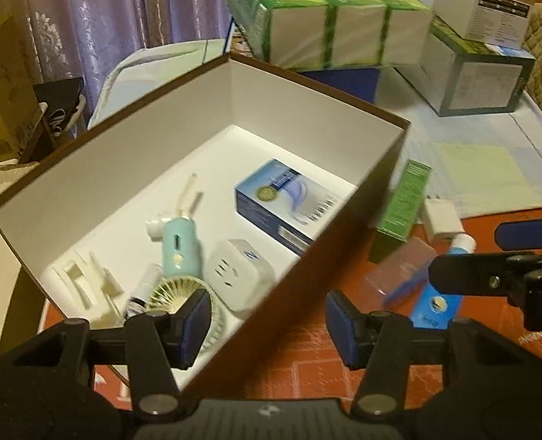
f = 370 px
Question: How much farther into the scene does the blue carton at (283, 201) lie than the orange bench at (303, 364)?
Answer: 6.7 cm.

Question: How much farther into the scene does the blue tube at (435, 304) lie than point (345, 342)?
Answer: 23.4 cm.

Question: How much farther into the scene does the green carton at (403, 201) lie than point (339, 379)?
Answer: 6.4 cm.

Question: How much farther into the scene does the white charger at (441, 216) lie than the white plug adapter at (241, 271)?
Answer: 7.9 cm.

